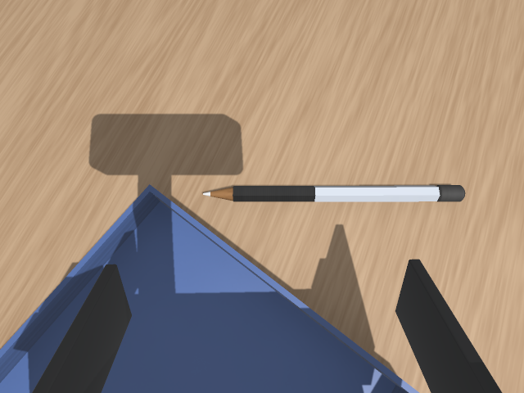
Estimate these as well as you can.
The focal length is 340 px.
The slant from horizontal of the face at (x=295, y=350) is 0 deg.
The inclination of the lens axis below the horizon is 73 deg.
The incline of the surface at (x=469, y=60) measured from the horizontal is 0 deg.
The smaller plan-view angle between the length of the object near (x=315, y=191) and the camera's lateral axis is 0 deg.
